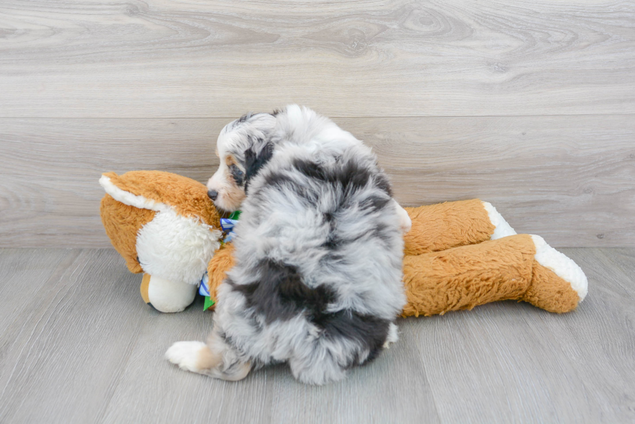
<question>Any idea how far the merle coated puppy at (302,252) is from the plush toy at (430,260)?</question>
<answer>20.6 cm</answer>
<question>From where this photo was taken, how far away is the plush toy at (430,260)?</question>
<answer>69.5 cm</answer>
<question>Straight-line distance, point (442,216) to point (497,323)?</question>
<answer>16.1 cm</answer>
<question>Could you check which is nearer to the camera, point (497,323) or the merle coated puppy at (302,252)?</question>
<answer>the merle coated puppy at (302,252)</answer>
